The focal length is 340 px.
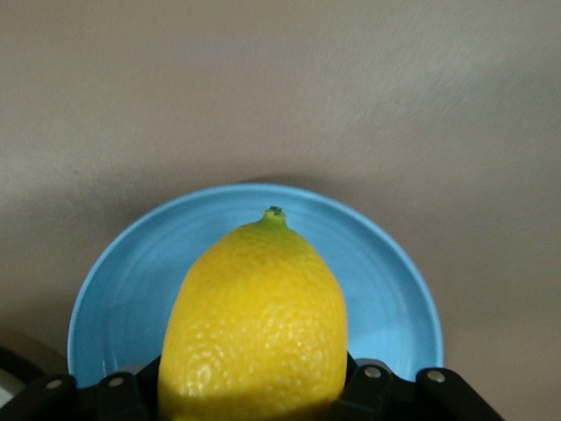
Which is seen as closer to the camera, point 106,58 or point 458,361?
point 106,58

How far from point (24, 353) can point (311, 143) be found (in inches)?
8.40

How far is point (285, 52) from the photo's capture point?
0.18 meters

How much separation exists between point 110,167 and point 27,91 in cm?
5.8

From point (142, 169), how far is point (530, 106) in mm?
212

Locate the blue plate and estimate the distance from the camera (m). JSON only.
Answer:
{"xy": [119, 294], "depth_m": 0.181}

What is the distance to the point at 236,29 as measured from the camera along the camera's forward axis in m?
0.17

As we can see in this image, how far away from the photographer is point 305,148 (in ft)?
0.60

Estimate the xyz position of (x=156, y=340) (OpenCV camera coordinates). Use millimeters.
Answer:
(-73, 74, 194)

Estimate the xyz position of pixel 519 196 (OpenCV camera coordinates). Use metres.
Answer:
(0.132, -0.009, 0.188)

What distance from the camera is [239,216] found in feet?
0.57

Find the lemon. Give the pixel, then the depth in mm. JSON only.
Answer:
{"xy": [259, 320], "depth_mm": 90}

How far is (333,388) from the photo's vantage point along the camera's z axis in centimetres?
9.4

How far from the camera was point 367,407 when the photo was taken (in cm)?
8.9

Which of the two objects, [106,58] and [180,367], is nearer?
[180,367]

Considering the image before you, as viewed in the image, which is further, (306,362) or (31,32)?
(31,32)

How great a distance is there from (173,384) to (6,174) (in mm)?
170

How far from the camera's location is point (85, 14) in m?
0.17

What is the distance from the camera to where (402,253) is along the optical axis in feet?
0.54
